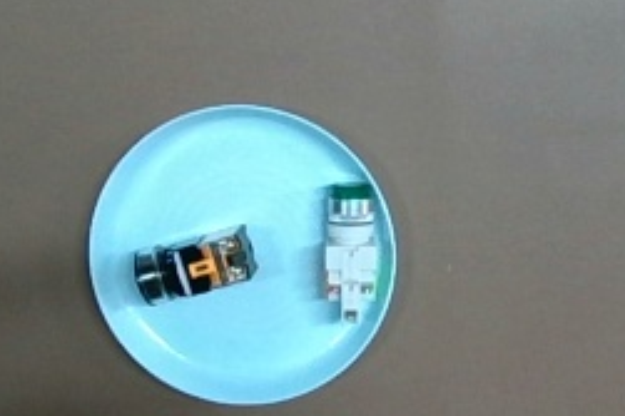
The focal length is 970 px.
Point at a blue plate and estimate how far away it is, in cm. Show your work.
Position in the image: (227, 354)
Opposite edges: (88, 255), (394, 255)
Span in the image = 394 - 88 = 306 px
Physical span ≈ 18.6 cm
Depth = focal length * physical span / span in the image = 970 * 18.6 / 306 = 59.0 cm
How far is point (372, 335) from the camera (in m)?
0.589
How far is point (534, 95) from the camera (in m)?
0.581
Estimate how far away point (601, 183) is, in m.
0.591
